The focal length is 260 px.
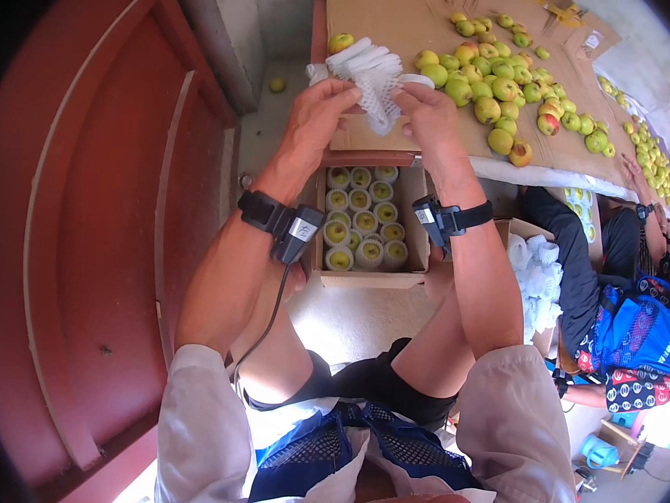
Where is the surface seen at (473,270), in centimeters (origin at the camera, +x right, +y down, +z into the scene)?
(16.5, 2.2, 27.6)

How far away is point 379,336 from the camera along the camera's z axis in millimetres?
803

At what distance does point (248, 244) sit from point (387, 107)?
0.26 m

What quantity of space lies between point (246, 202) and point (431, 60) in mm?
518

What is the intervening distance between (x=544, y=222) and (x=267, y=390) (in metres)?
0.88

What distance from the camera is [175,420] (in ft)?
0.56

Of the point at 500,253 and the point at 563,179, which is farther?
the point at 563,179

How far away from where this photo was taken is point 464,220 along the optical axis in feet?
0.86

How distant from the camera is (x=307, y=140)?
257 mm

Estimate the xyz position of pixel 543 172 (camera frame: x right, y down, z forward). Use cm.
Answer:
(50.0, -19.8, 44.8)

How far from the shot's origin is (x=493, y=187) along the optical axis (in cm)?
86.4

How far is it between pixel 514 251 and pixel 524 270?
8.5cm

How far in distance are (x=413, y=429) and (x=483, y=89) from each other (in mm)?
686

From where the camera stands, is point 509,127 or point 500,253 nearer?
point 500,253

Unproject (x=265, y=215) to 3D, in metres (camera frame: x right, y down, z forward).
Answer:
(-0.072, -0.037, 0.261)

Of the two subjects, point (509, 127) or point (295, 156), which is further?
point (509, 127)

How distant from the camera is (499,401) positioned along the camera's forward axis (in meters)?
0.20

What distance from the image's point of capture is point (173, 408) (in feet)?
0.60

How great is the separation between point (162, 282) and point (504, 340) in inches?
22.89

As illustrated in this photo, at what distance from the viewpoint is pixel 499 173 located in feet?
1.45

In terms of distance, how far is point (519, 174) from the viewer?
0.45 meters
